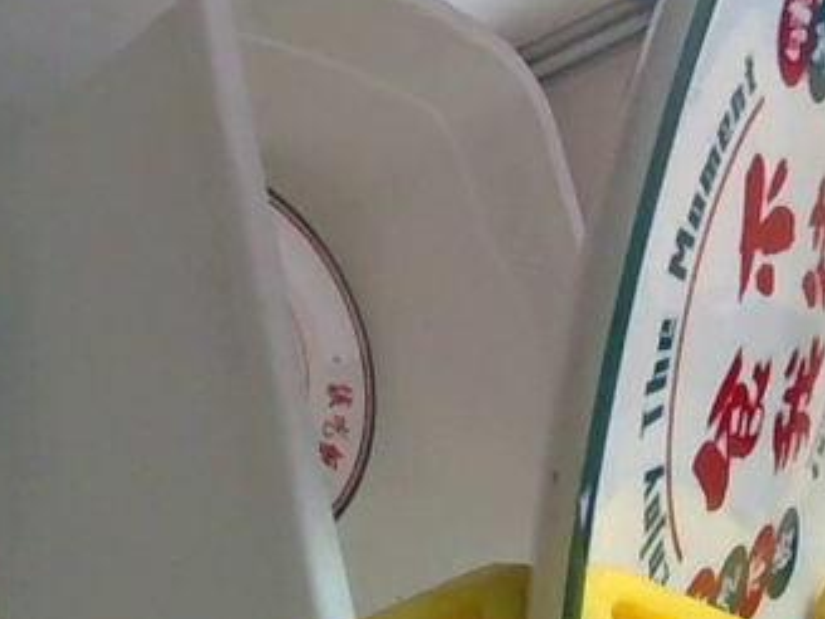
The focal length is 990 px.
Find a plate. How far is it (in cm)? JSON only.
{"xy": [335, 353], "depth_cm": 49.3}
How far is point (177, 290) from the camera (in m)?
0.298
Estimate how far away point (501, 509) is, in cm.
47.1
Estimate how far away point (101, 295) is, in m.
0.321
